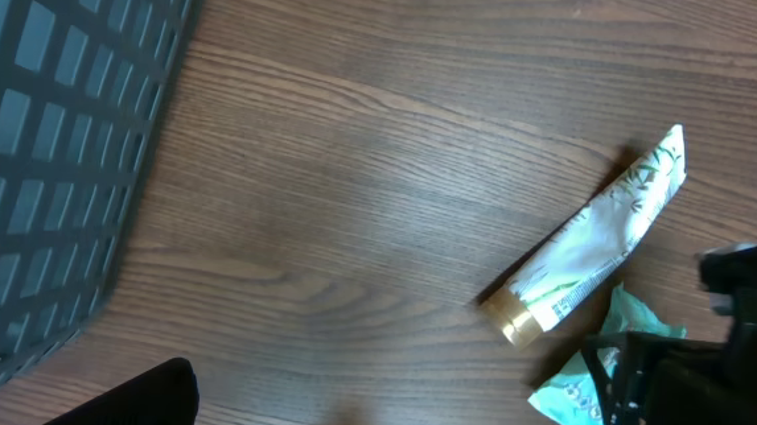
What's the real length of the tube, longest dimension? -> About 7.8 inches.
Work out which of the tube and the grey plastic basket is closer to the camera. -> The grey plastic basket.
